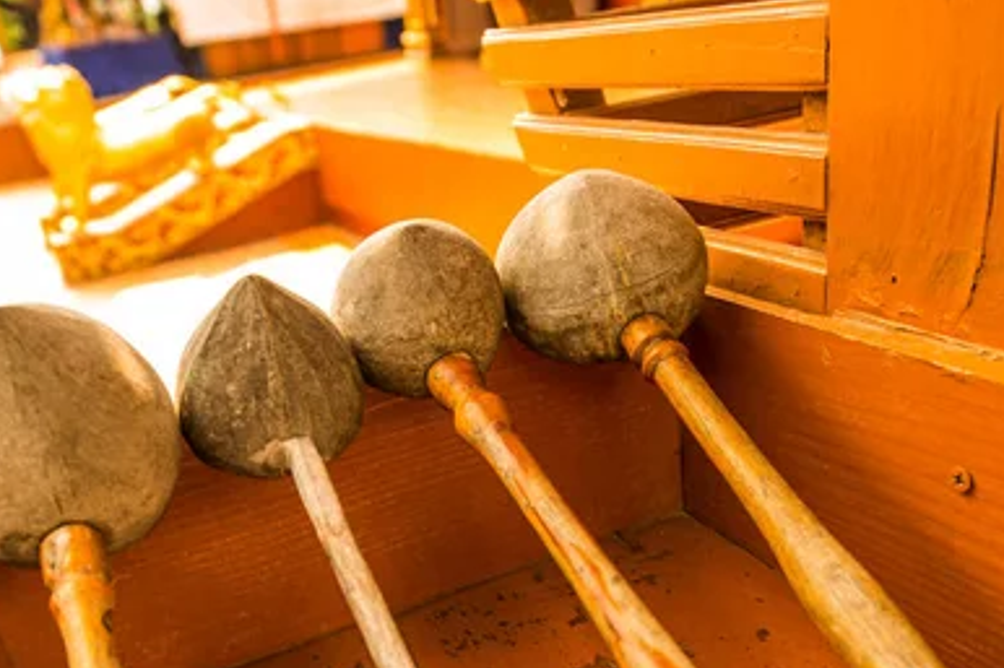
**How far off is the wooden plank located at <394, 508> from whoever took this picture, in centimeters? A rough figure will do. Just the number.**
59

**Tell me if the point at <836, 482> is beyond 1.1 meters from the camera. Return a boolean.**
False

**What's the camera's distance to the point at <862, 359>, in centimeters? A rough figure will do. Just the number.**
51

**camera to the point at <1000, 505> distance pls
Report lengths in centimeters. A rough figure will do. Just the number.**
47

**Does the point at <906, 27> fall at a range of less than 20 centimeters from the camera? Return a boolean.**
False

